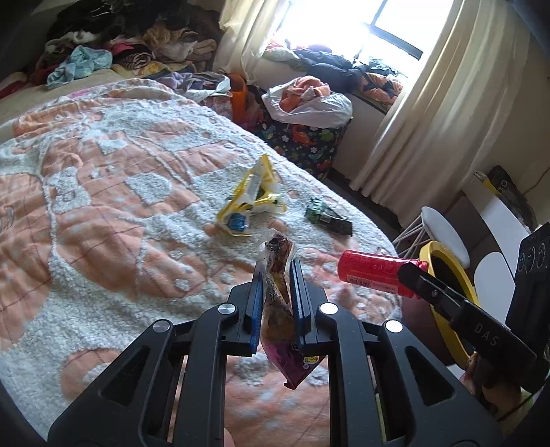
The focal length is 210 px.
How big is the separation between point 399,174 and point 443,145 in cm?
37.1

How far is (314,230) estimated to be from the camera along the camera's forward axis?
264 millimetres

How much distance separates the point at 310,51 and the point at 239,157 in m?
1.536

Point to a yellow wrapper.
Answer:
(253, 201)

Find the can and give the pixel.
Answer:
(375, 277)

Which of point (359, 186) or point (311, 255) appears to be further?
point (359, 186)

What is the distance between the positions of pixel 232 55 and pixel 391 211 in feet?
5.442

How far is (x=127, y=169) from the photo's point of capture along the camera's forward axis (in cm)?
20.9

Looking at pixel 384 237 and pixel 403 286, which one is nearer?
pixel 403 286

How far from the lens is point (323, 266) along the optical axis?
23.0 centimetres

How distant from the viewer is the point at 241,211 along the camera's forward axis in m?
0.207

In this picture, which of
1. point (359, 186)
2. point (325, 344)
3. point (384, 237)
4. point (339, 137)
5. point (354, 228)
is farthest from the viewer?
point (359, 186)

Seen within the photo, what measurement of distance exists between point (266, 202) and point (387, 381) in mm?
207

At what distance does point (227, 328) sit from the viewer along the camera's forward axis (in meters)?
0.068

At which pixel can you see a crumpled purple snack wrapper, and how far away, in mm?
(277, 309), 96 mm

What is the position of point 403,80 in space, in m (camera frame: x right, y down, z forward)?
(0.879, -0.949, 1.013)

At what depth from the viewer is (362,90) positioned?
1.120 meters

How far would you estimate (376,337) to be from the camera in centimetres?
6.3

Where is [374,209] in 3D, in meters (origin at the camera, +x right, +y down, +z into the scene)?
(0.721, -0.071, 1.405)

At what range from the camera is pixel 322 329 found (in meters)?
0.068

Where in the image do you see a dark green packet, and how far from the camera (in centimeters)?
(328, 220), 27.4 centimeters
